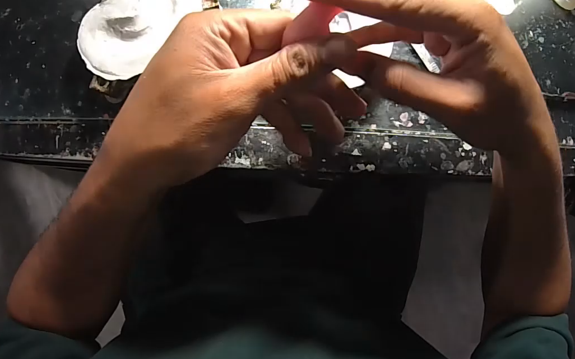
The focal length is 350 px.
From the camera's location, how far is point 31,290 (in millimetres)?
206

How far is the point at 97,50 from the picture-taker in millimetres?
219

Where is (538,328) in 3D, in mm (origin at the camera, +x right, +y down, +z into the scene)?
(221, 136, 223)

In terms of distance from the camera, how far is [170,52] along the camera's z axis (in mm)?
149

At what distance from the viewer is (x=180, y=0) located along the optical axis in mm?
229

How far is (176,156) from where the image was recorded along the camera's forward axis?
0.154 meters

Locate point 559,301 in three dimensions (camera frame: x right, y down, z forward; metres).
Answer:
(0.250, 0.118, 0.229)

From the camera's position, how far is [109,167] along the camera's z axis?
6.14 inches

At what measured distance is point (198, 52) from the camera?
147mm

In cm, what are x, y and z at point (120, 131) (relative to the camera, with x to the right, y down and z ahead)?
(-8.2, -2.3, 15.4)

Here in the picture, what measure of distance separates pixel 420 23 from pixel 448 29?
0.047ft

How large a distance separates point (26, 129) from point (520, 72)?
1.210 ft

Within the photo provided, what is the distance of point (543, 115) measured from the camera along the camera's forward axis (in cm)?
15.5

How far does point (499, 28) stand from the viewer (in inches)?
5.13
